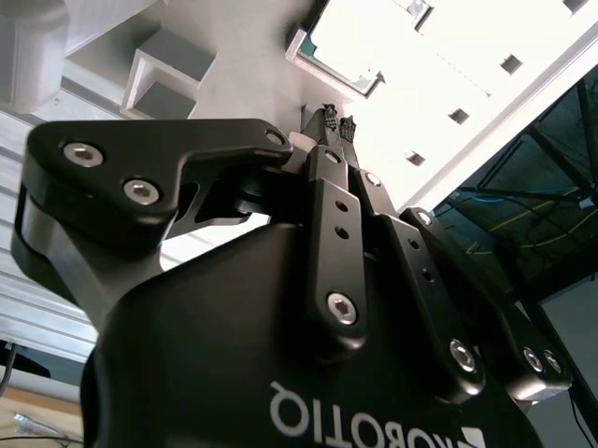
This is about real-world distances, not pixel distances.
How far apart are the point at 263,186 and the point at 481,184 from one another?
1289mm

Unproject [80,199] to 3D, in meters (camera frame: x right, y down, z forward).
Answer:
(-0.042, -0.005, 0.071)

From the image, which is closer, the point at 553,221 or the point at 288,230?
the point at 288,230

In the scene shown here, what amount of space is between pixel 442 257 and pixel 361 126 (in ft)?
0.509

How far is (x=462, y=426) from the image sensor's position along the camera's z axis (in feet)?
0.246

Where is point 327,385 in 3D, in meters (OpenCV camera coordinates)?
(0.006, 0.030, 0.068)

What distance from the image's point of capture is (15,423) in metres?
0.889

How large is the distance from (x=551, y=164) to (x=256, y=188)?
136.9 centimetres

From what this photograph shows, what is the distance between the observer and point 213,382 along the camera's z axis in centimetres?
5.8

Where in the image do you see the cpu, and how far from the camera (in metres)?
[360,43], 0.199 metres

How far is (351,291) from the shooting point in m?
0.078

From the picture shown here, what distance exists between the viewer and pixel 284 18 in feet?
0.667

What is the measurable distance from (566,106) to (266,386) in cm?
133.4

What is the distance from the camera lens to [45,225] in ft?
0.258

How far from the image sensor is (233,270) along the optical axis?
7.8 centimetres

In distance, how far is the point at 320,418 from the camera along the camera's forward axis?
2.46 inches

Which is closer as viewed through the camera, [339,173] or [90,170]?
[90,170]

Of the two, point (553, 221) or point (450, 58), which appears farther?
point (553, 221)
